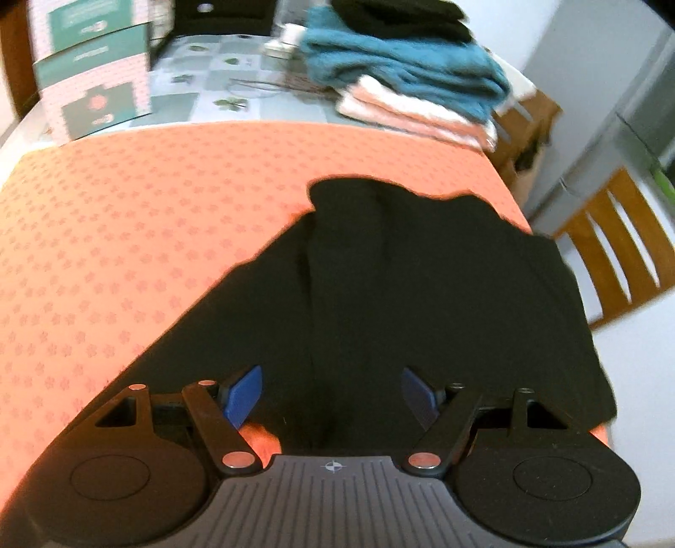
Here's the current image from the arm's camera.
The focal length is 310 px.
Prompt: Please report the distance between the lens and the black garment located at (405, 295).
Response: I'd estimate 28.1 centimeters.

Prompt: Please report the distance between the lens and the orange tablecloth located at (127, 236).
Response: I'd estimate 26.0 centimeters.

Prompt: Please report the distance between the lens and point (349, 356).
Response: I'd estimate 24.0 centimeters.

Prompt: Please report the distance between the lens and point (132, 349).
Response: I'd estimate 21.2 centimeters.

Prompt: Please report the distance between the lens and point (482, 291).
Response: I'd estimate 30.8 centimeters.

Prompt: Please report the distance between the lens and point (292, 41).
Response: I'd estimate 51.1 centimeters.

